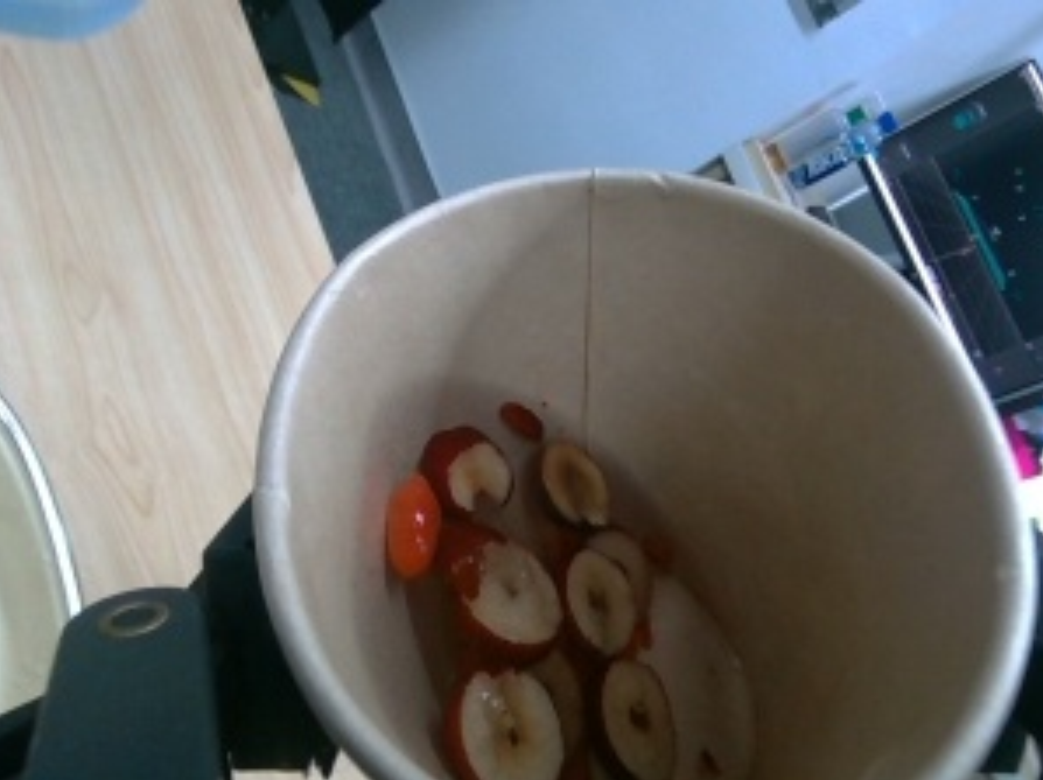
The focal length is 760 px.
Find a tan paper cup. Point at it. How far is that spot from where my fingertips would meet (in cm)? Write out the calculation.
Where the fingertips would meet: at (593, 464), depth ≈ 11.2 cm
Tan paper cup: at (652, 508), depth ≈ 13.9 cm
Forward = object depth − fingertip depth = 13.9 − 11.2 = 2.7 cm
Right of the fingertips ≈ 1.3 cm
Down from the fingertips ≈ 1.0 cm
Straight-line distance = √(forward² + right² + down²) = √(2.7² + 1.3² + 1.0²) = 3.2 cm
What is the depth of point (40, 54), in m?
0.403
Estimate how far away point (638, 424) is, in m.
0.131
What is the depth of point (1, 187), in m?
0.358
